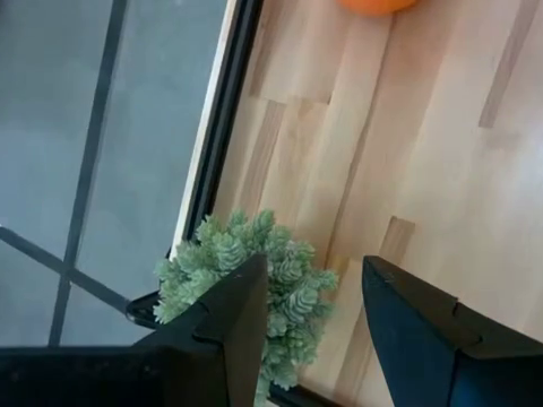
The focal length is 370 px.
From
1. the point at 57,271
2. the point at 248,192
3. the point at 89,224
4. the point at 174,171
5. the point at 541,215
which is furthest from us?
the point at 57,271

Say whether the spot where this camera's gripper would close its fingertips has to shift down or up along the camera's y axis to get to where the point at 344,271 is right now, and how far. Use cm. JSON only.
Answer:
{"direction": "down", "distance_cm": 4.7}

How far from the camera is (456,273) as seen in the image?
1.048 feet

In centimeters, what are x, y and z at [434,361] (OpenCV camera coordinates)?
(3.0, 2.9, 6.5)

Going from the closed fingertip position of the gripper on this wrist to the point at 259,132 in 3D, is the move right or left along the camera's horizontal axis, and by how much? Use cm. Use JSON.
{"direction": "left", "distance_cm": 2.6}

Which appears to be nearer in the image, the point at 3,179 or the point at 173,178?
the point at 173,178

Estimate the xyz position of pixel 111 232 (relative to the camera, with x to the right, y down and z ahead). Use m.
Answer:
(-0.689, 0.124, 1.592)

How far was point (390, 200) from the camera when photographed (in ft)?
1.107

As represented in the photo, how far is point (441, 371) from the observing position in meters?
0.063

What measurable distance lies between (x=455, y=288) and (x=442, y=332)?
296 mm

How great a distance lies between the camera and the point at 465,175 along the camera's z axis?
312mm

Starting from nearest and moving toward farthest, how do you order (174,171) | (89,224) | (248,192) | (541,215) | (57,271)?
(541,215) → (248,192) → (174,171) → (89,224) → (57,271)

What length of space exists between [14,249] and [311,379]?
1.995m

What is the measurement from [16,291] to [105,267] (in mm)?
645

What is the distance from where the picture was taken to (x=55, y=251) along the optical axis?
5.708 ft

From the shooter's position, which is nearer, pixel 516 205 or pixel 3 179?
pixel 516 205

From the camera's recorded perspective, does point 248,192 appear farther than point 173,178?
No

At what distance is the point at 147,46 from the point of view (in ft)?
4.740

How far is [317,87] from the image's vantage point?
0.357 meters

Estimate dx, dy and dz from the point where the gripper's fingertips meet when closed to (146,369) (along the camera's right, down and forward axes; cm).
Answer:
(-2.6, -0.4, -7.3)

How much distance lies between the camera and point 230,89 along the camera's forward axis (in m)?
0.376

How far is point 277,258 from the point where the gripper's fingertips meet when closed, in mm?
179

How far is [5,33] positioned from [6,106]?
33.8 cm

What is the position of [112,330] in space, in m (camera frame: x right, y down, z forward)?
(-0.707, 0.566, 1.637)

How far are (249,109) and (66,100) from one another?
157.7 cm

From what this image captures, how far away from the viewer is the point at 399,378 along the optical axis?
80 millimetres

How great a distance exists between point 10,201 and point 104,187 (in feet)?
2.084
